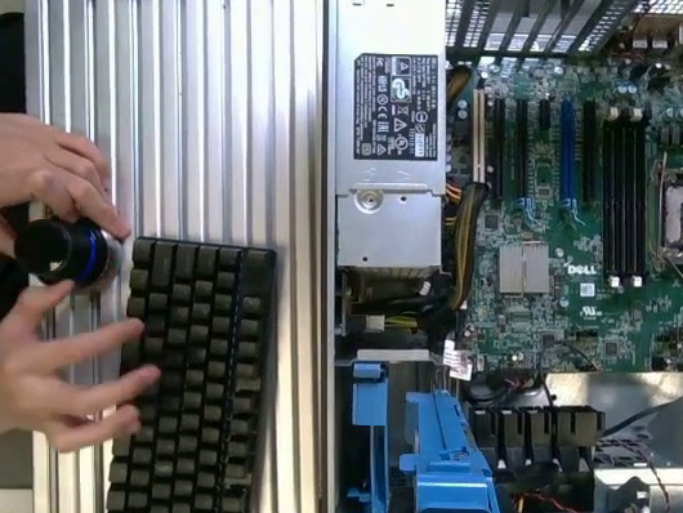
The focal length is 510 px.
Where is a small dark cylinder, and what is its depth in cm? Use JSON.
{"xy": [67, 250], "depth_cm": 41.2}
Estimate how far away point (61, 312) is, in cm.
46.8
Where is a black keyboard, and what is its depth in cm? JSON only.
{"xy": [192, 405], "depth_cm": 43.6}
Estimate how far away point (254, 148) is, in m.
0.471
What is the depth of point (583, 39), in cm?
43.2
